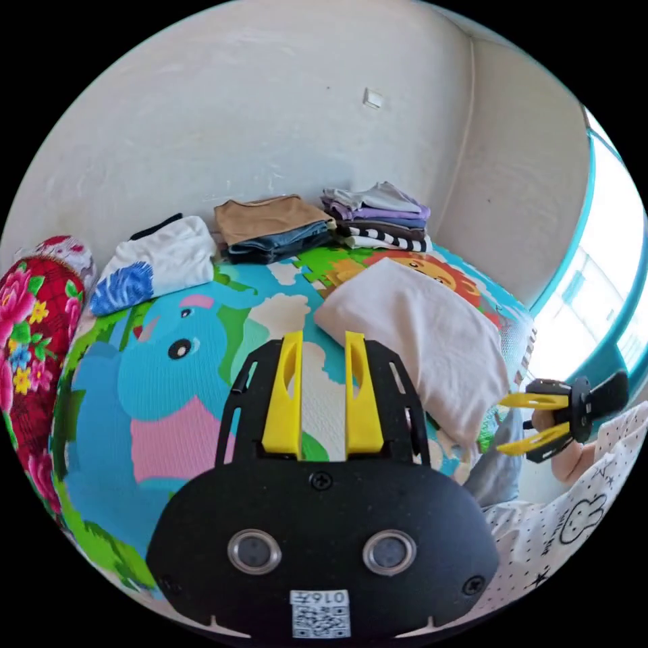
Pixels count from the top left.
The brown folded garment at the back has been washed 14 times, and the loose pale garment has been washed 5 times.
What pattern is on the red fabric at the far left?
Bright flowers with green leaves
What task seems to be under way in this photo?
Clothes are being folded and stacked using hand-held grippers.
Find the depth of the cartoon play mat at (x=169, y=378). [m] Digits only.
0.244
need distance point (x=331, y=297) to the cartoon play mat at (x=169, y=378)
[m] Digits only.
0.313
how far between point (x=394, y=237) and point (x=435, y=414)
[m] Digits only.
0.644
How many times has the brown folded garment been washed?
The brown folded garment has been washed 14 times.
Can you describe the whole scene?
A black gripper with yellow fingers points over a colorful cartoon-printed mat, with a second similar gripper at the right. Folded garments are piled along a plain pale wall, and a loose light-colored garment lies in front of them. Bright light comes through a window on the right.
